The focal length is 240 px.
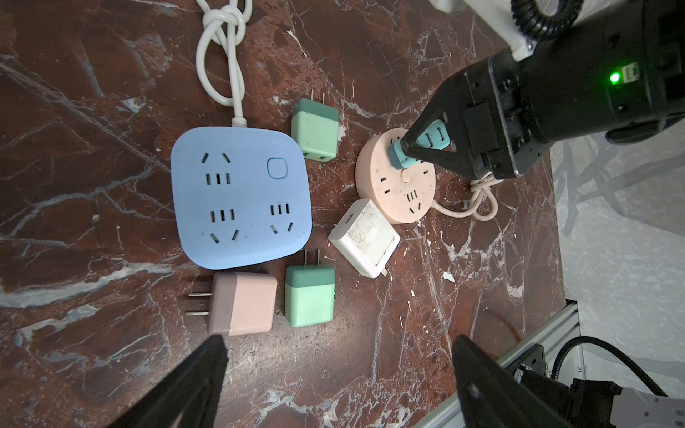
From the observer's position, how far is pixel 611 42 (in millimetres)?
111

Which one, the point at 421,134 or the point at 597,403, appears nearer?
the point at 421,134

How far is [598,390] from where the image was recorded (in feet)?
1.050

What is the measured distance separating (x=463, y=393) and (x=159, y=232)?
0.681ft

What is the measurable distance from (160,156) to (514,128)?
0.243 metres

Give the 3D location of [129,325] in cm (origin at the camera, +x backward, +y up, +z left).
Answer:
(-16.8, -7.4, 14.8)

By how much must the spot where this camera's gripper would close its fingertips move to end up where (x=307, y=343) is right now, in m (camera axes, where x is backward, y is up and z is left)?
(-0.139, -0.067, 0.032)

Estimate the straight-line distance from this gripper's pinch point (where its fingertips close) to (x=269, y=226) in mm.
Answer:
119

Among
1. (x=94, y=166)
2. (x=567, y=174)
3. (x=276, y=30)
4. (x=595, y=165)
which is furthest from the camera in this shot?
(x=567, y=174)

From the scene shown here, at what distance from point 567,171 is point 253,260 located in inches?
28.54

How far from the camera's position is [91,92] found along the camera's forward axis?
0.164 metres

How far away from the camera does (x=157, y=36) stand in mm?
185

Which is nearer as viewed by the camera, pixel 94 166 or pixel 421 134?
pixel 94 166

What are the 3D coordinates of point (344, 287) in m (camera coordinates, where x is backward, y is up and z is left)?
(-0.257, -0.074, -0.003)

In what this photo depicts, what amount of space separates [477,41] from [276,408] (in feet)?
1.863

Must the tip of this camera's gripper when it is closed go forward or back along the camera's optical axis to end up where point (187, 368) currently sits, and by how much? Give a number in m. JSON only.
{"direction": "back", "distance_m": 0.019}

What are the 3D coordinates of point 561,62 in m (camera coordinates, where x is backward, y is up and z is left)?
(-0.125, 0.073, -0.115)

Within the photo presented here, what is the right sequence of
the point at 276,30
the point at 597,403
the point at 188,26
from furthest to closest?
the point at 597,403 → the point at 276,30 → the point at 188,26

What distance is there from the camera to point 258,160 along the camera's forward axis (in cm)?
18.9

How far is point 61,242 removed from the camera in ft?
0.505

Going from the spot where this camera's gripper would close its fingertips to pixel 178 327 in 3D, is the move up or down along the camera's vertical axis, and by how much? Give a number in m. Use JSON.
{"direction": "down", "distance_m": 0.031}

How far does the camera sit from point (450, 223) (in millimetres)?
354

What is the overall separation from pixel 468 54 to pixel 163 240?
1.611ft

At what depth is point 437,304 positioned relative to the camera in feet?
1.080

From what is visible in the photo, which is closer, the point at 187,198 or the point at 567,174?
the point at 187,198

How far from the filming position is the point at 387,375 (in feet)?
0.919

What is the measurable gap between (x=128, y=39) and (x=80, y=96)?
0.170 feet
